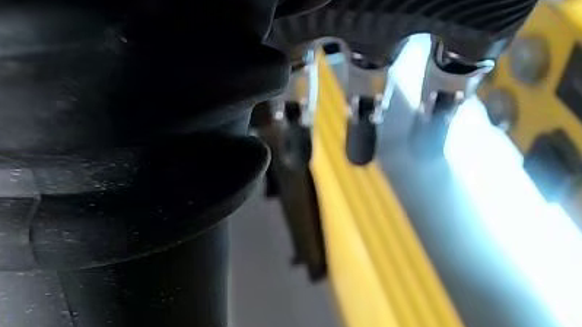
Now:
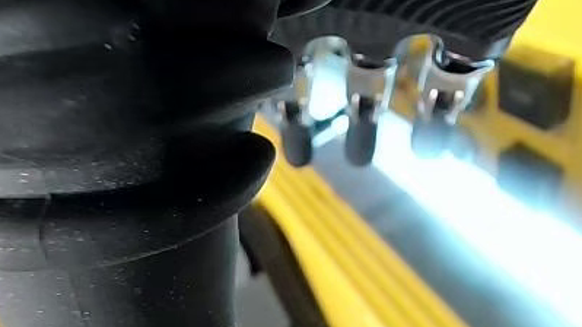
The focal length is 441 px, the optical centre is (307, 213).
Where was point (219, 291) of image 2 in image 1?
on the gripper
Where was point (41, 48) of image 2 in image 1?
on the gripper
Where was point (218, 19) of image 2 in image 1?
on the gripper
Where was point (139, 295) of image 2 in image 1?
on the gripper
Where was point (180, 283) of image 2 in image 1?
on the gripper
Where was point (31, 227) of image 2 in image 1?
on the gripper
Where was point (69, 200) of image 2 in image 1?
on the gripper
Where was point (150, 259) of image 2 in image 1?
on the gripper
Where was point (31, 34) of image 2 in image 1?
on the gripper
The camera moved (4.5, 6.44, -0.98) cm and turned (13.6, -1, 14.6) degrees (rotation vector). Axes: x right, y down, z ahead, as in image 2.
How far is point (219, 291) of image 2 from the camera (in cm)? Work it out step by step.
Match in image 1: it moves with the camera, so can't triangulate
Depth by eye ≈ 7.2 cm
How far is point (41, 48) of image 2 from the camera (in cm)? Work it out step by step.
Match in image 1: it moves with the camera, so can't triangulate
Depth by eye ≈ 4.8 cm
